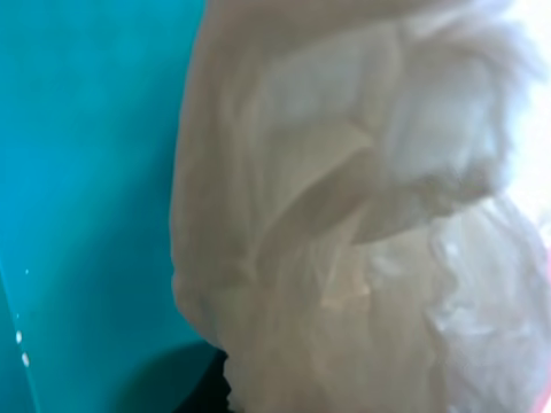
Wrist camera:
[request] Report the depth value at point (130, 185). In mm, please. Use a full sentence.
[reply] In this image, the depth of point (130, 185) is roughly 164 mm.
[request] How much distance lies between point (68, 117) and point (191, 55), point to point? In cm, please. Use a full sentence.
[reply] The segment joining point (68, 117) and point (191, 55) has a length of 5.9 cm.
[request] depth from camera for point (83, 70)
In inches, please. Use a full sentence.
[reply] Along the camera's viewing axis, point (83, 70) is 6.1 in out.
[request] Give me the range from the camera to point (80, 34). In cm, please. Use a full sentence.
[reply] Relative to the camera, point (80, 34) sits at a depth of 15.2 cm.
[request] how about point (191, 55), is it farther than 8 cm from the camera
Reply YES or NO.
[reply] YES
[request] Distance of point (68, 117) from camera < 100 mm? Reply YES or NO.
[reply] NO
